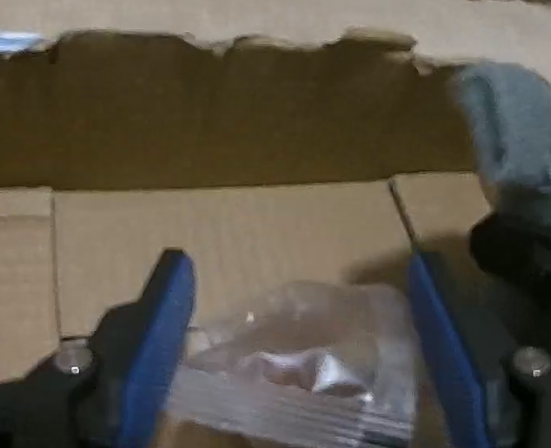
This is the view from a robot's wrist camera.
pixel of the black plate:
black plate not found
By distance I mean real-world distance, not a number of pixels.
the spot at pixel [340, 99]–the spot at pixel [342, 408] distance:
4.3 in
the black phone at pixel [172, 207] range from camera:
black phone not found
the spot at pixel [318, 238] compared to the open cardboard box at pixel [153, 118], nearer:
the open cardboard box at pixel [153, 118]
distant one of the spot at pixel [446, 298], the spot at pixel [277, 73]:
the spot at pixel [277, 73]
